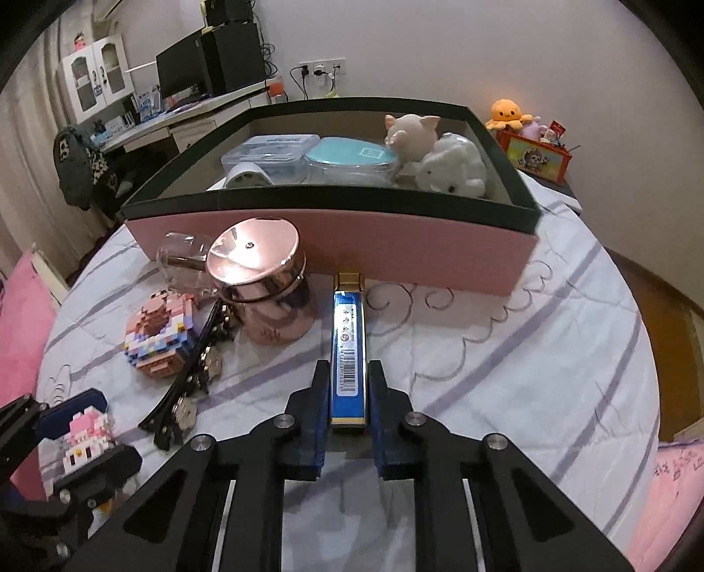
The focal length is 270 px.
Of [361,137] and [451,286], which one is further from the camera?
[361,137]

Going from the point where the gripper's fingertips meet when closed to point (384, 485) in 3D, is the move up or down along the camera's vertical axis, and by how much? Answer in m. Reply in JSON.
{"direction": "down", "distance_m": 0.038}

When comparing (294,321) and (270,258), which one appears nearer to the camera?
(270,258)

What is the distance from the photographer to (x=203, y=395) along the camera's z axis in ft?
0.390

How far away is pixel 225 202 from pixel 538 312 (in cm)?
18.7

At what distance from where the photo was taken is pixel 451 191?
0.583 feet

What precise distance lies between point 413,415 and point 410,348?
2.04 inches

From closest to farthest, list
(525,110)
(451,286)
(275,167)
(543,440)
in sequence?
(543,440) < (451,286) < (275,167) < (525,110)

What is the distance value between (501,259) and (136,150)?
2.075 meters

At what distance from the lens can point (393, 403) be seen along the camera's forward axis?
0.088m

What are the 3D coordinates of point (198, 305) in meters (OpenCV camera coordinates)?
(-0.094, 0.003, 0.155)

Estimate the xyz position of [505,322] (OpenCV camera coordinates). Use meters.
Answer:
(0.086, 0.011, 0.129)

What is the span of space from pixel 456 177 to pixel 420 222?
8.4 centimetres

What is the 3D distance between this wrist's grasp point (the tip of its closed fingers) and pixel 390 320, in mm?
36

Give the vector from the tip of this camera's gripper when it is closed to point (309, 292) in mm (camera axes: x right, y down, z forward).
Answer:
(-20, -41, 7)

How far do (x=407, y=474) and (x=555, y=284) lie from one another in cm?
15.3

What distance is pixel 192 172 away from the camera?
0.711 ft

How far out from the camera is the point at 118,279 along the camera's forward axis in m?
0.179

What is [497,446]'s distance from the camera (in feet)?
0.200

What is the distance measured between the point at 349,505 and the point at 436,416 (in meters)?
0.053

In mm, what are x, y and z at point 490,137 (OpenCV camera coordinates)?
(114, -130, 163)

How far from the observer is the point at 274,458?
0.206 feet

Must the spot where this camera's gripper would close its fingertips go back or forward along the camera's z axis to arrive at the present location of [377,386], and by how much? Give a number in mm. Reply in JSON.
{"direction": "back", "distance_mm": 31}

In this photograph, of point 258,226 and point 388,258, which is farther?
point 388,258

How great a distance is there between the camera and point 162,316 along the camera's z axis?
0.127 metres

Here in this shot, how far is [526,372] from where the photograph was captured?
0.111m

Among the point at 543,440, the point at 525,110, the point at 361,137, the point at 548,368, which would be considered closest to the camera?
the point at 543,440
